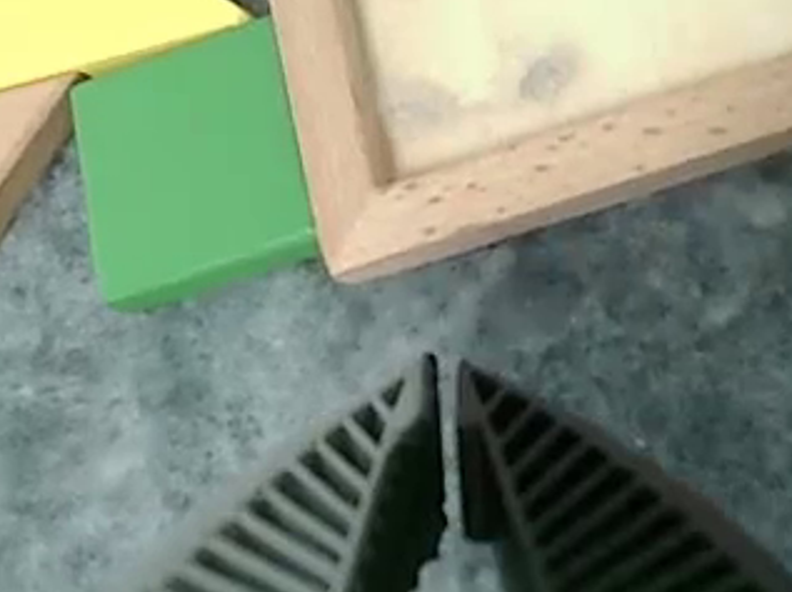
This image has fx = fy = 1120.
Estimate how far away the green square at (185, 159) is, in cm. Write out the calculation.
Physical size ≈ 3.7 cm
Opposite edges: (160, 50), (215, 286)
Size in the image = √((215 - 160)² + (286 - 50)²) = 242 px
Depth = focal length · physical size / size in the image = 1120 · 3.7 / 242 = 17.1 cm
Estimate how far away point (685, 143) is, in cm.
14.1
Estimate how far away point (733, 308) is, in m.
0.140
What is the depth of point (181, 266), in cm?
15.5
